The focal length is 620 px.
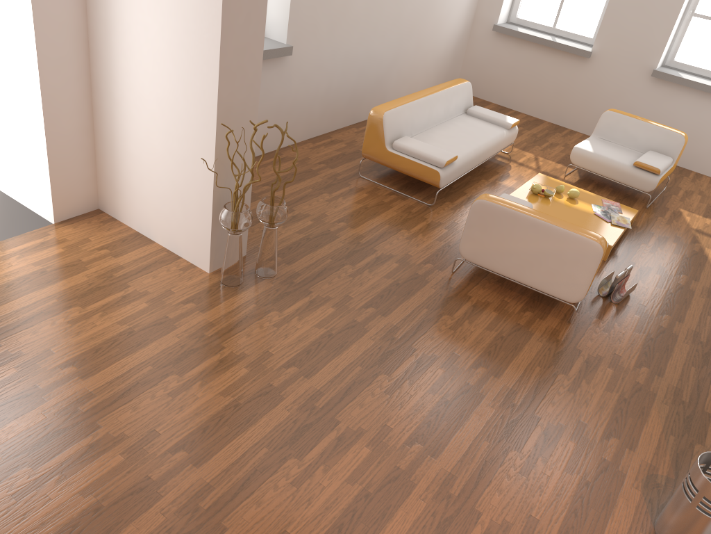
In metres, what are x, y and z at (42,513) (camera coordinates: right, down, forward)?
(-1.24, 0.98, 2.44)

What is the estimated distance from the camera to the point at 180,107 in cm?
361

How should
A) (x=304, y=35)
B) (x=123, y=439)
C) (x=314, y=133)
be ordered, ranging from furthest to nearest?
(x=314, y=133)
(x=304, y=35)
(x=123, y=439)

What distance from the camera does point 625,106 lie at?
25.4 feet

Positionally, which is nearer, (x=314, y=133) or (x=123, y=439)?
(x=123, y=439)

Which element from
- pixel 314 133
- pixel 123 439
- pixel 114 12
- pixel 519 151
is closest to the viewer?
pixel 123 439

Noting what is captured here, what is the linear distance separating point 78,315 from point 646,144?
5840 mm

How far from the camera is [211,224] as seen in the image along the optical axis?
3.83 metres

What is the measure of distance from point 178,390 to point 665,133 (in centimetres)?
573

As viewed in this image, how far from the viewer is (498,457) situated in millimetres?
3093

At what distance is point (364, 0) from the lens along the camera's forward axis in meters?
6.12

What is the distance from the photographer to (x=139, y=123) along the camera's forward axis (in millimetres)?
3867

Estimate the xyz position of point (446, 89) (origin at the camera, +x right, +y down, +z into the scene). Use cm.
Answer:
(94, -184, 637)

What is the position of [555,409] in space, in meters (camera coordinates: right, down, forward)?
(1.12, 0.80, 3.47)

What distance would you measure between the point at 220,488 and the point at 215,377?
0.69m

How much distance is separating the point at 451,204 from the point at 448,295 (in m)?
1.51

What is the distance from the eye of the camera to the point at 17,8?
357cm

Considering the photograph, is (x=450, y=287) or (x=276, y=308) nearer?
(x=276, y=308)

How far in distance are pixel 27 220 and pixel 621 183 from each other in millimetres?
5523

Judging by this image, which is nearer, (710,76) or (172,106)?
(172,106)

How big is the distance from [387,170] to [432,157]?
0.76 metres

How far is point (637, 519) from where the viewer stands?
291cm

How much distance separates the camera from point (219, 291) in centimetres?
388
